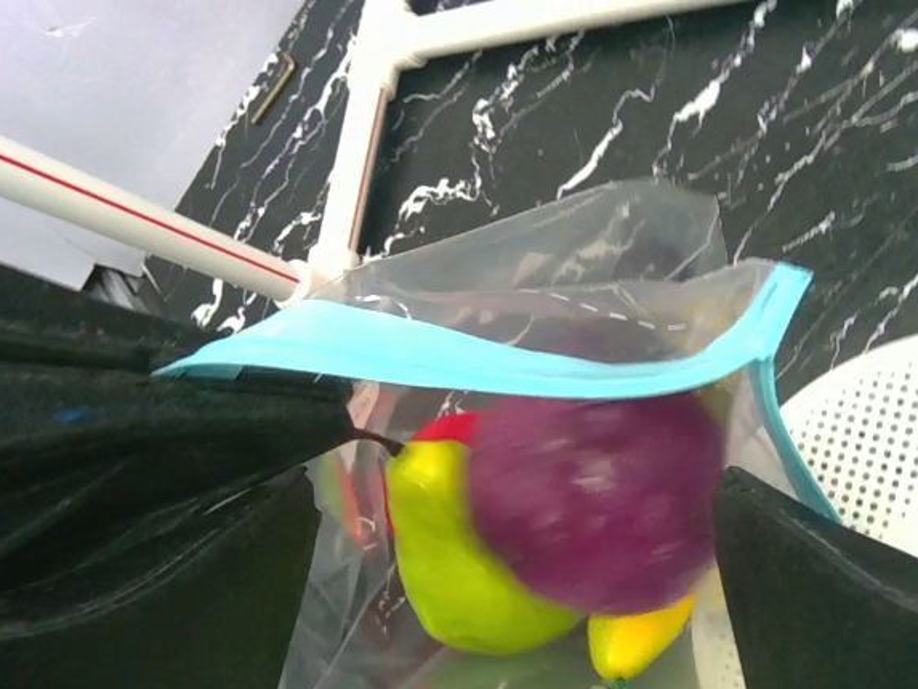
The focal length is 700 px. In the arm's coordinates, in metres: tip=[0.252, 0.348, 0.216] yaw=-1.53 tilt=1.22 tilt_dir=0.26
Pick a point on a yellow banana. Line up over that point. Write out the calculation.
Yellow banana: at (627, 640)
Going straight down, the gripper lands at: (542, 487)
Error right in the image ~ -0.009 m (as if seen from straight overhead; perspective puts the point's pixel right of the landing spot)
Error up in the image ~ -0.038 m
Image right, in the arm's axes = (cos(yaw), sin(yaw)) = (cos(-1.53), sin(-1.53)) = (0.041, -0.999)
Image up, in the arm's axes = (-sin(yaw), cos(yaw)) = (0.999, 0.041)
Move = error right * image right + error up * image up = -0.009 * (0.041, -0.999) + (-0.038) * (0.999, 0.041) = (-0.038, 0.007) m
Target = tip + move = (0.252, 0.348) + (-0.038, 0.007) = (0.214, 0.355) m
Length of the move = sqrt((-0.038)**2 + 0.007**2) = 0.039 m
Lined up before the move (within 0.02 m)? 0.039 >= 0.02, so no
